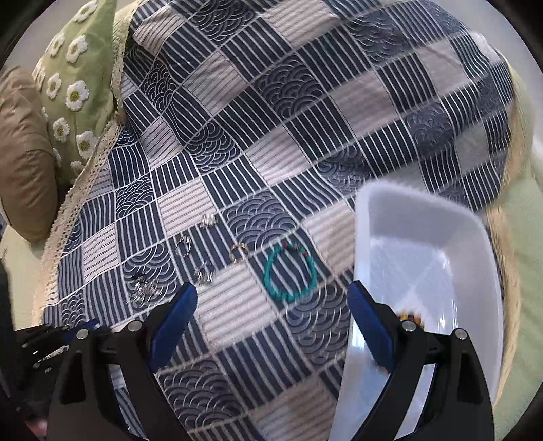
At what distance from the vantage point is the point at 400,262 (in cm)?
22.2

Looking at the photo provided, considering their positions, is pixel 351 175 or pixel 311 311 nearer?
pixel 311 311

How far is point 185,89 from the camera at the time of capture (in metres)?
0.242

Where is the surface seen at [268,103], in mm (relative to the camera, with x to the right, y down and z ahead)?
(-2, -166, 250)

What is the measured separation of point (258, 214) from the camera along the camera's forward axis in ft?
0.851

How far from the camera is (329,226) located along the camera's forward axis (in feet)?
0.814

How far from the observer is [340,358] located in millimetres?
169

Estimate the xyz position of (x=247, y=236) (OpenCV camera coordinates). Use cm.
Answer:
(-2.7, 1.3, 24.4)

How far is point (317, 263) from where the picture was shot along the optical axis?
0.736 feet

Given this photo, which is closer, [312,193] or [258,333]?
[258,333]

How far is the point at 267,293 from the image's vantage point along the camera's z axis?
0.680 feet

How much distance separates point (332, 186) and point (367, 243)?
0.139 metres

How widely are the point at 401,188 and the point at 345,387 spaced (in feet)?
0.668

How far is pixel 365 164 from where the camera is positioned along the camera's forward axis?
27.2cm

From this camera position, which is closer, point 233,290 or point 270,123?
point 233,290

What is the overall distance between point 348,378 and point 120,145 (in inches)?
17.18

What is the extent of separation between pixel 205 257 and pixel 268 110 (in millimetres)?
210

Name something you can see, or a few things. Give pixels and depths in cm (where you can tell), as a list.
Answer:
- gold-toned ring [239, 253]
- green daisy cushion [78, 91]
- turquoise bead bracelet [290, 275]
- tan cushion [24, 152]
- twisted silver ring [183, 245]
- small silver charm [208, 221]: 25.4 cm
